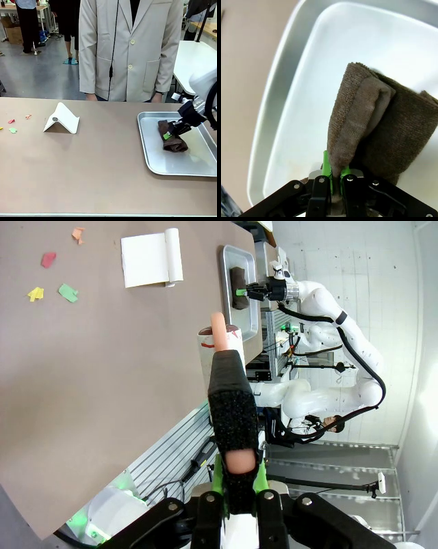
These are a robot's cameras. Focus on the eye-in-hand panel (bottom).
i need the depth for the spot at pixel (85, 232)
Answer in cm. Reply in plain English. The distance from the camera to the spot at pixel (85, 232) is 31.5 cm.
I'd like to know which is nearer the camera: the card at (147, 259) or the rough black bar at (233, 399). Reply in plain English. When the card at (147, 259) and the rough black bar at (233, 399) are compared by distance to the camera, the closer is the rough black bar.
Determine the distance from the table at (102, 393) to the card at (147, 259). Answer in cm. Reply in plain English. As the crow flies, the table at (102, 393) to the card at (147, 259) is 26.3 cm.
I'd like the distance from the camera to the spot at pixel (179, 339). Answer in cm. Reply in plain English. The distance from the camera to the spot at pixel (179, 339) is 59.8 cm.
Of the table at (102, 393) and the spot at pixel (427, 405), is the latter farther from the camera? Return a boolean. true
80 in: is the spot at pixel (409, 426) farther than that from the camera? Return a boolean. true
